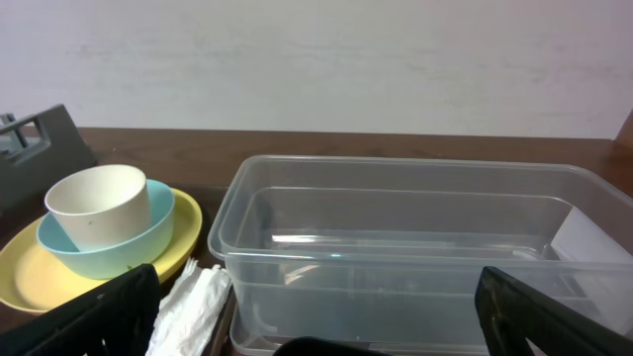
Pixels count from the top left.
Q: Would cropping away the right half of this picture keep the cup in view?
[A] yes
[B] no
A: [A]
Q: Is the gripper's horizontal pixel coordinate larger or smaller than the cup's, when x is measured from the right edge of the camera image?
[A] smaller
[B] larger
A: [A]
